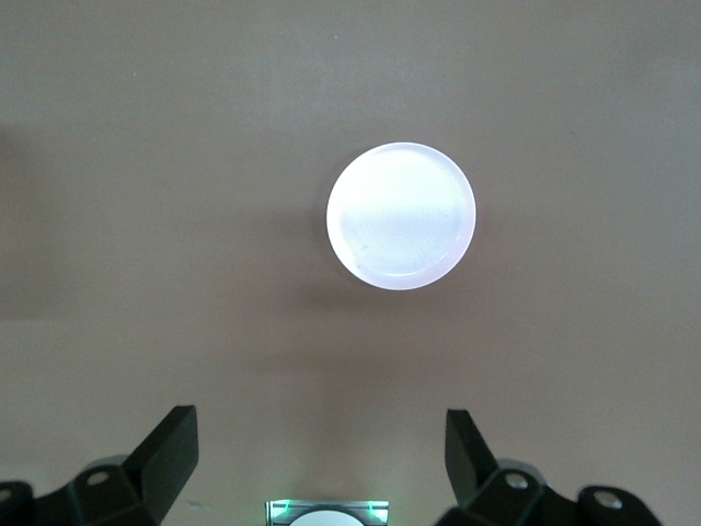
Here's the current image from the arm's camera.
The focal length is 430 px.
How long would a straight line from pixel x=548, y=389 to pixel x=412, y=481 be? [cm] 25.3 centimetres
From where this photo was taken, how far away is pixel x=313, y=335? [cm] 59.1 centimetres
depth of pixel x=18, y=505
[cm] 9.7 centimetres
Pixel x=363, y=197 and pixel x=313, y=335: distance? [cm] 20.3 centimetres
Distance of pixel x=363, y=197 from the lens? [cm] 53.5 centimetres
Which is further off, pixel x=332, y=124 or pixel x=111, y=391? pixel x=111, y=391
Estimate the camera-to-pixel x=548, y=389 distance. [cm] 61.6 centimetres
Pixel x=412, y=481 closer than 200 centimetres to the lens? yes
